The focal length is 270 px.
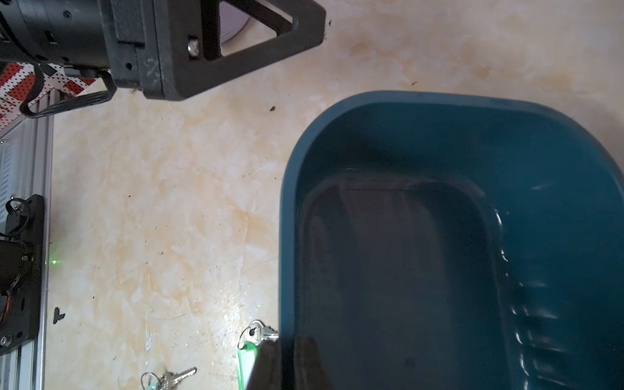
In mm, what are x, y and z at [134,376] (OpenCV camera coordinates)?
(-178, 170, 251)

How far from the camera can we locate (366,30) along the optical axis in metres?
0.303

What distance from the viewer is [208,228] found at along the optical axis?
0.920ft

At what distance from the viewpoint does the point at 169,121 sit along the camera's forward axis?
35.2 centimetres

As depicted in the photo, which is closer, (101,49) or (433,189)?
(101,49)

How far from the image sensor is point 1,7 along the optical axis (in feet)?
0.397

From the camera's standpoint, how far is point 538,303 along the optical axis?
0.160m

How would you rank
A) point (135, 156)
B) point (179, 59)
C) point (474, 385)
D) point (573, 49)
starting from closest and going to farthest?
1. point (179, 59)
2. point (474, 385)
3. point (573, 49)
4. point (135, 156)

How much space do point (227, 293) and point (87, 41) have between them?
203 millimetres

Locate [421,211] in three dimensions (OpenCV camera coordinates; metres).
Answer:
(0.067, 0.010, 0.180)

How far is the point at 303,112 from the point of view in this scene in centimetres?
29.2

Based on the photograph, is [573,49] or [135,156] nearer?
[573,49]

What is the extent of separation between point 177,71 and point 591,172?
20.2 cm

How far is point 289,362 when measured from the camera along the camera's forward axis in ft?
0.277

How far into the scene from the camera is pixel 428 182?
7.23 inches

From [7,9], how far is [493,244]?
28.6cm

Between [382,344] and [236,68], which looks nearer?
[236,68]

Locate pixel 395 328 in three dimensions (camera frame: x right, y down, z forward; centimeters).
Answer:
(4.9, 7.4, 16.6)

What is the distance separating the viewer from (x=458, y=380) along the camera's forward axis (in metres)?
0.156

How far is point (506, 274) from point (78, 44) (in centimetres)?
26.8

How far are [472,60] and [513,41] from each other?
0.032m

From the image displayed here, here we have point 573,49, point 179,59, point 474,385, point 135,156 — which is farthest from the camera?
point 135,156

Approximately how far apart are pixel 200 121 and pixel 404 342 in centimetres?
30.8
